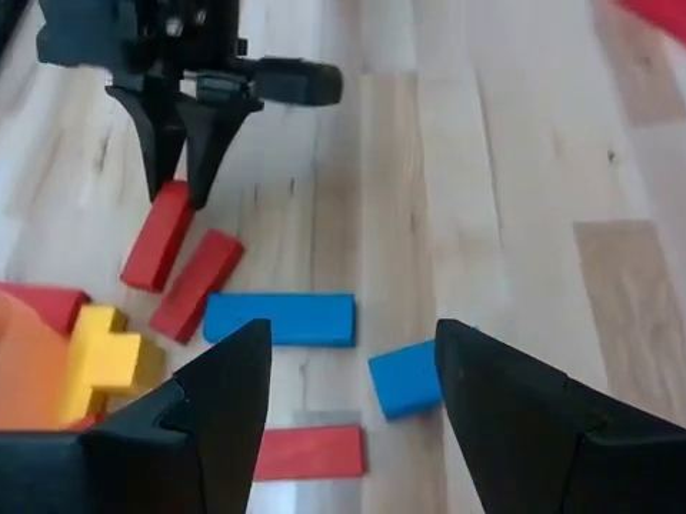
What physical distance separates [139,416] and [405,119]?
0.324m

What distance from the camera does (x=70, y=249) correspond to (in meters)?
0.329

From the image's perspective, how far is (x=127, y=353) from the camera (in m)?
0.256

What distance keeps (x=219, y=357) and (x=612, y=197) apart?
29.7cm

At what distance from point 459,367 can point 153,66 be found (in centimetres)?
23.9

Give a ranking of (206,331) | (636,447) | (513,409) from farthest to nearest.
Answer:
(206,331) → (513,409) → (636,447)

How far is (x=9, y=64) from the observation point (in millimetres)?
439

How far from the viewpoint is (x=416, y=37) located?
389 millimetres

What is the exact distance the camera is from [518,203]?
12.10 inches

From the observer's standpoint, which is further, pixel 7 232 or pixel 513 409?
pixel 7 232

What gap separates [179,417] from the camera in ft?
0.197

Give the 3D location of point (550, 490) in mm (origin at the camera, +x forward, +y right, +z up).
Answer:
(65, 29, -32)

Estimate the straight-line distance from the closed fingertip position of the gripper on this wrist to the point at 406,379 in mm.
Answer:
135

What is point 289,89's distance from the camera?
0.234 meters

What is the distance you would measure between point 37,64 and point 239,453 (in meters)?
0.506

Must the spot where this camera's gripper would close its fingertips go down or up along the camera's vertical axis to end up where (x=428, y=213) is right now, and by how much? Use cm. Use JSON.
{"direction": "up", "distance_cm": 4.9}

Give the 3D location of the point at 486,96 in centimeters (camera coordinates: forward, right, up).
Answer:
(35.2, 10.6, 12.0)

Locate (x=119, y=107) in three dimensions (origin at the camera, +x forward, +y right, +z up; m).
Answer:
(0.392, -0.196, 0.131)

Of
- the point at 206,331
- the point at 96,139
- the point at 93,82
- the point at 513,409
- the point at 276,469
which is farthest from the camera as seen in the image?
the point at 93,82

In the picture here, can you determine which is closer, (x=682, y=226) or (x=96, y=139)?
(x=682, y=226)

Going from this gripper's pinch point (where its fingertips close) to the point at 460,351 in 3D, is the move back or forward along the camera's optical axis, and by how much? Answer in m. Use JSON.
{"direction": "back", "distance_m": 0.018}

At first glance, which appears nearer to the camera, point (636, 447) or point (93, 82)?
point (636, 447)

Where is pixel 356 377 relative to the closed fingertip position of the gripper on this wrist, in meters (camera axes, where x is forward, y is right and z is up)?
(0.157, 0.004, -0.049)

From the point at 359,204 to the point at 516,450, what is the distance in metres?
0.256

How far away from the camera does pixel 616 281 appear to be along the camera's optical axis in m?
0.277

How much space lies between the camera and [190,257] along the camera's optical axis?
29.8 centimetres

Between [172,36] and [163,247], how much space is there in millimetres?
119
